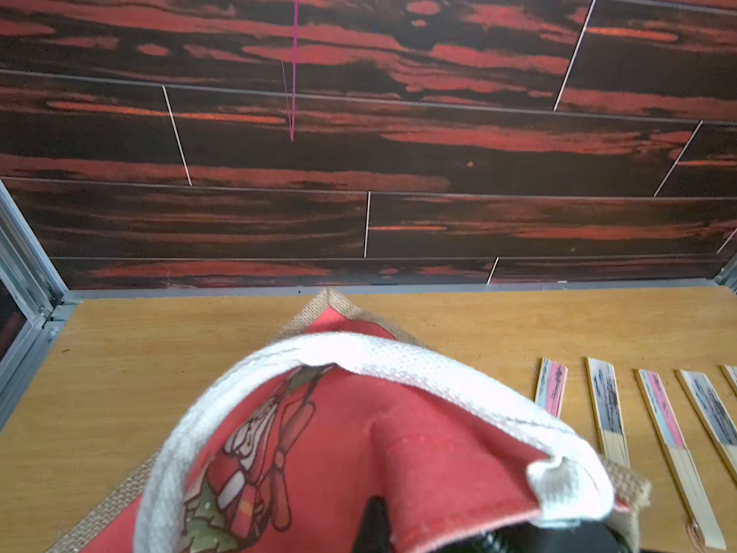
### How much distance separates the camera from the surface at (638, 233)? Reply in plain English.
Depth: 0.609 m.

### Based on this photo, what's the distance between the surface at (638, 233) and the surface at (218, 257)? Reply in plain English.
Looks like 0.668 m.

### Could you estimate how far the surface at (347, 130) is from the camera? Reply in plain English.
Somewhere near 0.458 m.

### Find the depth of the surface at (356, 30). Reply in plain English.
0.398 m from the camera.

